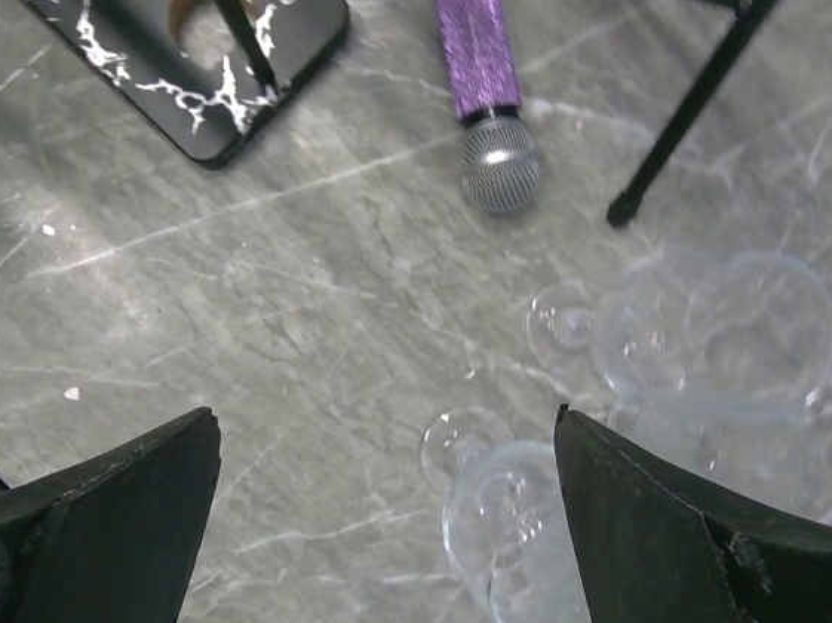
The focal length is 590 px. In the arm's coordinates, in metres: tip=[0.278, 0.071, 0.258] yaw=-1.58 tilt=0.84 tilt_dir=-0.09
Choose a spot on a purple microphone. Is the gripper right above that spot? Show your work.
Purple microphone: at (500, 155)
Where the gripper would land: (370, 365)
Offset right in the image: about 0.077 m
Offset up in the image: about 0.129 m
Image right, in the arm's axes = (cos(yaw), sin(yaw)) = (cos(-1.58), sin(-1.58)) = (-0.009, -1.000)
Image up, in the arm's axes = (-sin(yaw), cos(yaw)) = (1.000, -0.009)
Move = offset right * image right + offset up * image up = 0.077 * (-0.009, -1.000) + 0.129 * (1.000, -0.009) = (0.128, -0.078) m
New position = tip + move = (0.278, 0.071) + (0.128, -0.078) = (0.406, -0.007) m
Length of the move = sqrt(0.128^2 + (-0.078)^2) = 0.150 m
Lined up (within 0.02 m)? 0.150 >= 0.02, so no
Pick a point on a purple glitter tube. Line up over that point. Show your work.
Purple glitter tube: at (482, 79)
Where the gripper would land: (370, 365)
Offset right in the image: about 0.068 m
Offset up in the image: about 0.177 m
Image right, in the arm's axes = (cos(yaw), sin(yaw)) = (cos(-1.58), sin(-1.58)) = (-0.009, -1.000)
Image up, in the arm's axes = (-sin(yaw), cos(yaw)) = (1.000, -0.009)
Move = offset right * image right + offset up * image up = 0.068 * (-0.009, -1.000) + 0.177 * (1.000, -0.009) = (0.176, -0.070) m
New position = tip + move = (0.278, 0.071) + (0.176, -0.070) = (0.454, 0.001) m
Length of the move = sqrt(0.176^2 + (-0.070)^2) = 0.189 m
Lined up before moving (within 0.02 m)? 0.189 >= 0.02, so no
